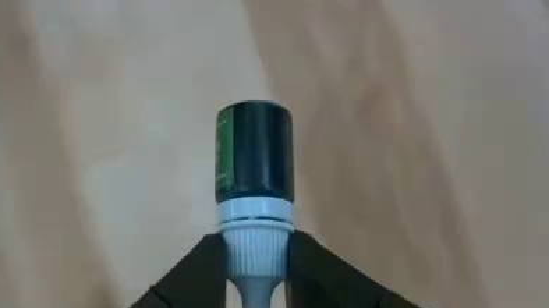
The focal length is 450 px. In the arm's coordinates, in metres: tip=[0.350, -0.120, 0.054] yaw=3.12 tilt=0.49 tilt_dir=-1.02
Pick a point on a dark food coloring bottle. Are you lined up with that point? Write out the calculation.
Dark food coloring bottle: pixel (254, 180)
Going straight down, the gripper lands at: (259, 255)
Error right in the image ~ 0.002 m
Error up in the image ~ 0.017 m
Image right, in the arm's axes = (cos(yaw), sin(yaw)) = (cos(3.12), sin(3.12)) = (-1.000, 0.022)
Image up, in the arm's axes = (-sin(yaw), cos(yaw)) = (-0.022, -1.000)
Move = error right * image right + error up * image up = 0.002 * (-1.000, 0.022) + 0.017 * (-0.022, -1.000) = (-0.002, -0.017) m
New position = tip + move = (0.350, -0.120) + (-0.002, -0.017) = (0.348, -0.137) m
Distance to move = sqrt((-0.002)**2 + (-0.017)**2) = 0.017 m
Lined up (within 0.02 m)? 0.017 < 0.02, so yes
